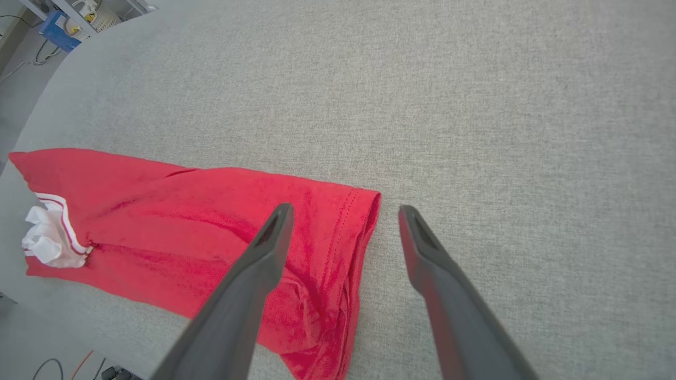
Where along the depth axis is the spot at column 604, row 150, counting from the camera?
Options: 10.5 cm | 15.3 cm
15.3 cm

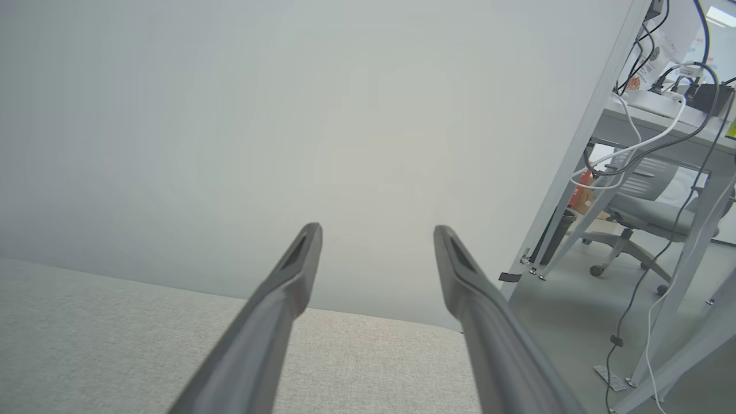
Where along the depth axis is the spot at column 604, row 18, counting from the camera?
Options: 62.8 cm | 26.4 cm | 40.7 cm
40.7 cm

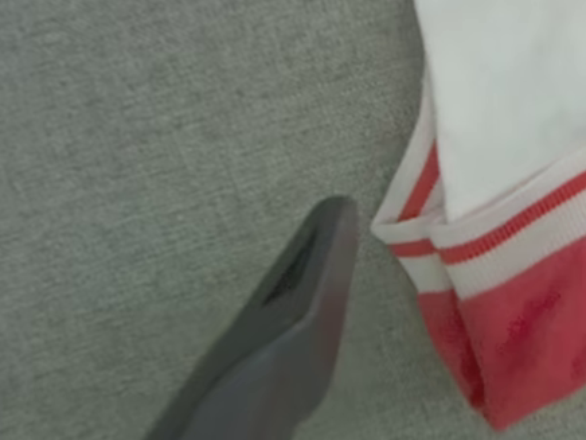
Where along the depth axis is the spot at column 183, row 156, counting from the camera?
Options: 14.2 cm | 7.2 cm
14.2 cm

